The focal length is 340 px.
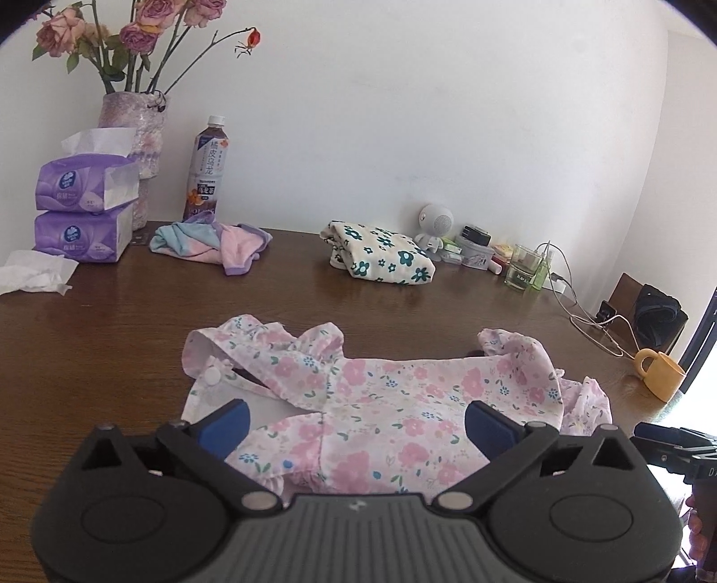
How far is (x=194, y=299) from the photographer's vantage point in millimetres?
348

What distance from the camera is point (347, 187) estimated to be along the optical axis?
68.7 centimetres

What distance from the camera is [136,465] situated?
6.3 cm

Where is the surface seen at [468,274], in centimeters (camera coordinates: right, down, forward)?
(26.4, -12.0, 76.7)

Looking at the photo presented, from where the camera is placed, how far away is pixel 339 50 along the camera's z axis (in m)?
0.500

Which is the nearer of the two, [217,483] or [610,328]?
[217,483]

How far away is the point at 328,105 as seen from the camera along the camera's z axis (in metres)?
0.566

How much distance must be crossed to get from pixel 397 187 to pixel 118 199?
23.27 inches

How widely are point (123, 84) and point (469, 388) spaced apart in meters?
0.647

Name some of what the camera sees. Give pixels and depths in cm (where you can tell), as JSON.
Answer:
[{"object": "drink bottle", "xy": [207, 173], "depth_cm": 49.4}, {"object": "yellow mug", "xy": [661, 375]}, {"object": "brown table", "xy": [112, 341], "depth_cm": 24.7}, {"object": "pink floral garment", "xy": [381, 395], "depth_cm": 26.1}]

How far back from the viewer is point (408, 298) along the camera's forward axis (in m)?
0.522

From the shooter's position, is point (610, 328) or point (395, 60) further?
point (610, 328)

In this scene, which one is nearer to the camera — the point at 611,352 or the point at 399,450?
the point at 399,450

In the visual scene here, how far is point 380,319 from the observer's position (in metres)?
0.433

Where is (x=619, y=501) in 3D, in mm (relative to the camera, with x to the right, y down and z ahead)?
(56, 38, 47)

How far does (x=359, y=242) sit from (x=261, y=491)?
48.8 cm

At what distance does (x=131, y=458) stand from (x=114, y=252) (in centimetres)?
40.6

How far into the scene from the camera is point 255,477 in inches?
5.92
